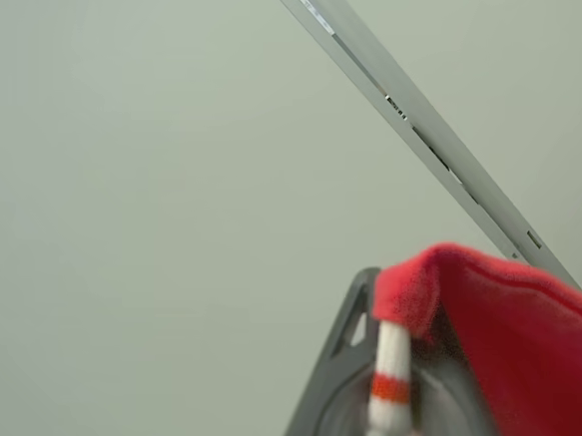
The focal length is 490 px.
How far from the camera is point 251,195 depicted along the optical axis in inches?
22.73

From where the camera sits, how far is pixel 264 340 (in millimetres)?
533

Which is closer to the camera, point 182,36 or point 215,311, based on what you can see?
point 215,311

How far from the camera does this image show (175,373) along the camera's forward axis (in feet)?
1.617

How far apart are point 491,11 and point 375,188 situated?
43.6cm

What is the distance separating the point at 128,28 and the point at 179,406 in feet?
1.329

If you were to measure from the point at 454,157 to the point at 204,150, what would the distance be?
0.377 meters

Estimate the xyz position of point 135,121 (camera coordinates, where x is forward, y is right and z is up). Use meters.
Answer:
(0.550, -0.159, 0.101)

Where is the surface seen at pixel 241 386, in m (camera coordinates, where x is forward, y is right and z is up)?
(0.511, -0.051, -0.176)

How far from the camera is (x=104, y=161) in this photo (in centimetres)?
52.6

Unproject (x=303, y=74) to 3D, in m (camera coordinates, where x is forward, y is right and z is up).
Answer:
(0.653, 0.020, 0.187)

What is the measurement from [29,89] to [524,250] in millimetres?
674

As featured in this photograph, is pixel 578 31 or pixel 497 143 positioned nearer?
pixel 497 143

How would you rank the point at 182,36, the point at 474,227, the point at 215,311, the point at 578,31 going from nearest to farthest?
the point at 215,311 → the point at 182,36 → the point at 474,227 → the point at 578,31

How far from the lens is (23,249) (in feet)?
1.564

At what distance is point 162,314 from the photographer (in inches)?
19.84

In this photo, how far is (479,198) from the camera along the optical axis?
728mm

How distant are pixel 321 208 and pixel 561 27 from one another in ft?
2.185

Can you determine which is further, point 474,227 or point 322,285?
point 474,227

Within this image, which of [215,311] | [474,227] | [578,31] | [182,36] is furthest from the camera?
[578,31]

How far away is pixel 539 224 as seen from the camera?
2.438ft

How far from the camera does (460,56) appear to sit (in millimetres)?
770

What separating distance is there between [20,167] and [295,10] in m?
0.389
